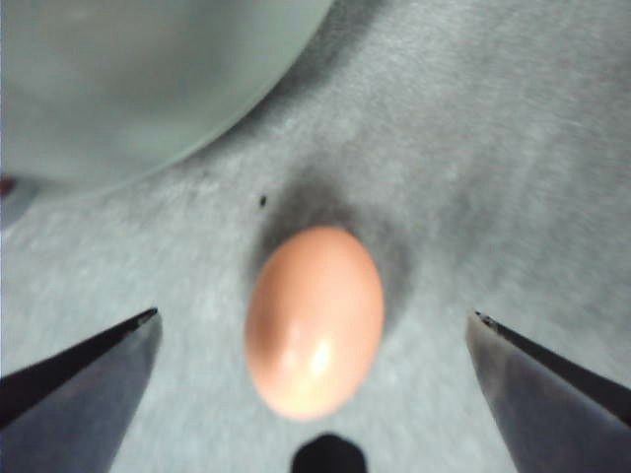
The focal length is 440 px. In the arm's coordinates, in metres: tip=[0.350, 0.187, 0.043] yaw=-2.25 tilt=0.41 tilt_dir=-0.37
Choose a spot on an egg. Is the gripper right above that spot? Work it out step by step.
Egg: pixel (313, 321)
Spot straight below the gripper: (323, 320)
Error right in the picture ≈ -0.002 m
Error up in the picture ≈ 0.001 m
Picture right, in the arm's axes = (cos(yaw), sin(yaw)) = (cos(-2.25), sin(-2.25)) = (-0.628, -0.778)
Picture up, in the arm's axes = (-sin(yaw), cos(yaw)) = (0.778, -0.628)
Move = error right × picture right + error up × picture up = -0.002 × (-0.628, -0.778) + 0.001 × (0.778, -0.628) = (0.002, 0.001) m
Target = tip + move = (0.350, 0.187) + (0.002, 0.001) = (0.352, 0.188) m
Length of the move = √(0.002² + 0.001²) = 0.002 m
Lined up (within 0.02 m)? 0.002 < 0.02, so yes
